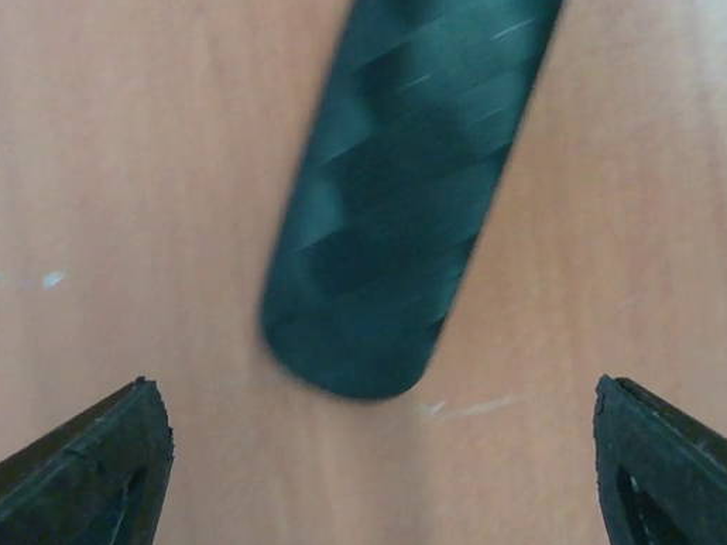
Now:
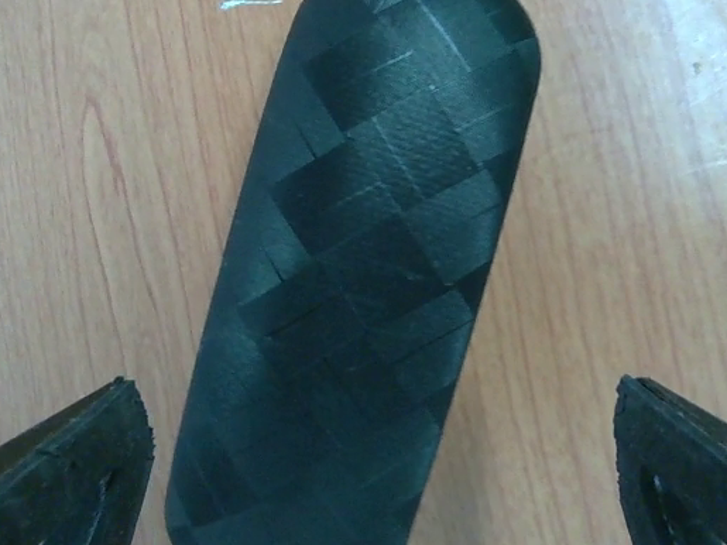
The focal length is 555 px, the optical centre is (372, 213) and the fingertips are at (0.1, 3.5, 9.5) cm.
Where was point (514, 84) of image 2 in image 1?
[542, 1]
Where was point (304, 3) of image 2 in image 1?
out of view
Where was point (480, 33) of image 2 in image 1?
out of view
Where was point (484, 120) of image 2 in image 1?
[514, 31]
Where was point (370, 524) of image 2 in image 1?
[402, 337]
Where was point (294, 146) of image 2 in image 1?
[364, 44]
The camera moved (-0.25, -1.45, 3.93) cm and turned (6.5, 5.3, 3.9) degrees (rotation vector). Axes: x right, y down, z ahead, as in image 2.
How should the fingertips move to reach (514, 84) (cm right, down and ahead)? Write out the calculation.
Same point in image 1: (542, 1)
Lens distortion: small
With the camera's turn undone = (542, 1) rotated by (-6.5, -5.3, -3.9) degrees = (470, 66)
Parallax in x = 470 − 514 = -44 px
Pixels from centre = 470 − 372 = 98 px
Depth = (focal length × move right − pixels from centre × move ahead) ÷ parallax = (555 × (-0.25) − 98 × 3.93) ÷ (-44) = (-138.75 − 385.14) ÷ (-44) = -523.89 ÷ (-44) = 11.9 cm
Right of the camera = (x − centre x) × depth ÷ focal length = (514 − 372) × 11.9 ÷ 555 = 3.0 cm
Down from the camera = (y − centre y) × depth ÷ focal length = (84 − 213) × 11.9 ÷ 555 = -2.8 cm
Offset = (right, down, depth) − fingertips = (3.0, -2.8, 11.9) − (0.1, 3.5, 9.5) = (2.9, -6.3, 2.4) cm
Between the fingers? no
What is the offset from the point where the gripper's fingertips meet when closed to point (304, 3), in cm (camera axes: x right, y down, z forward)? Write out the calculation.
Same point in image 1: out of view, so can't triangulate
Depth by eye ≈ 12.9 cm
Right of the camera = (x − centre x) × depth ÷ focal length = (304 − 372) × 12.9 ÷ 555 = -1.6 cm
Down from the camera = (y − centre y) × depth ÷ focal length = (3 − 213) × 12.9 ÷ 555 = -4.9 cm
Offset = (right, down, depth) − fingertips = (-1.6, -4.9, 12.9) − (0.1, 3.5, 9.5) = (-1.7, -8.4, 3.4) cm
Between the fingers? no
